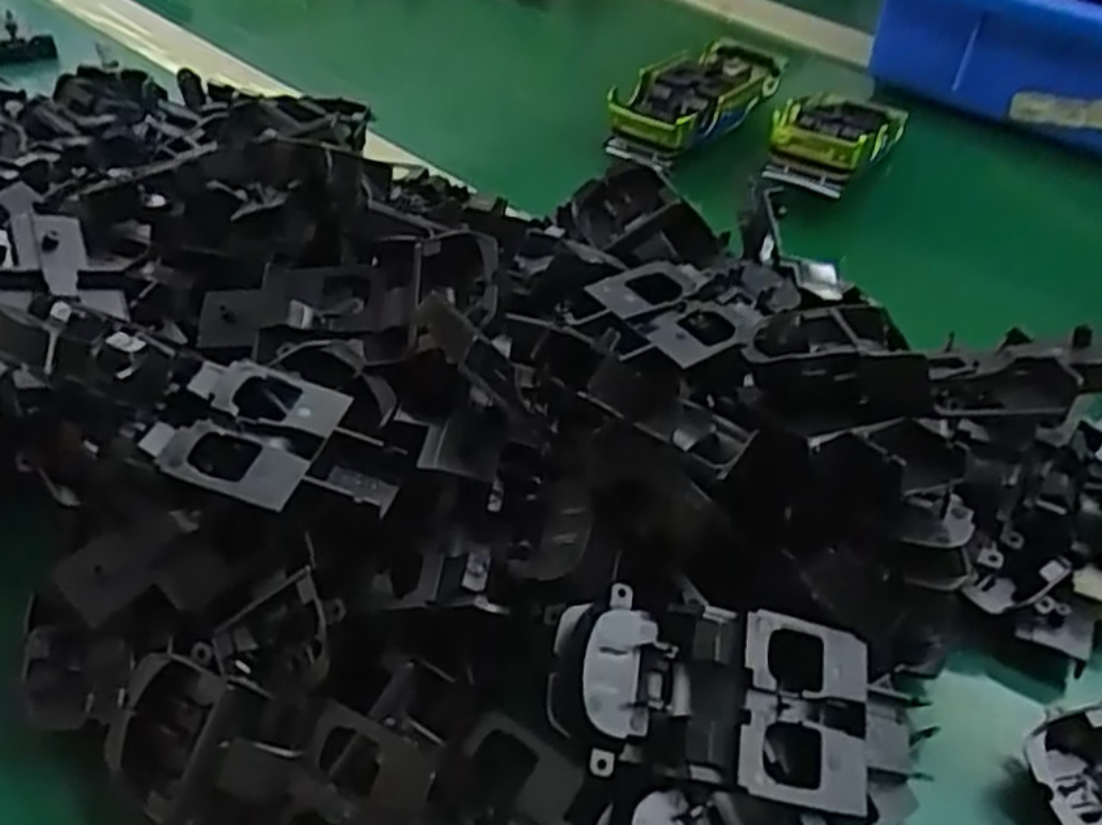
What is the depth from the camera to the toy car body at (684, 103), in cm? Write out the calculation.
Edges: (606, 152), (774, 54)
True span across the line of sight ≈ 11.0 cm
Span in the image = √((774 - 606)² + (152 - 54)²) = 194 px
Focal length ≈ 940 px
Distance from the camera = focal length · true span / span in the image = 940 · 11.0 / 194 = 53.3 cm
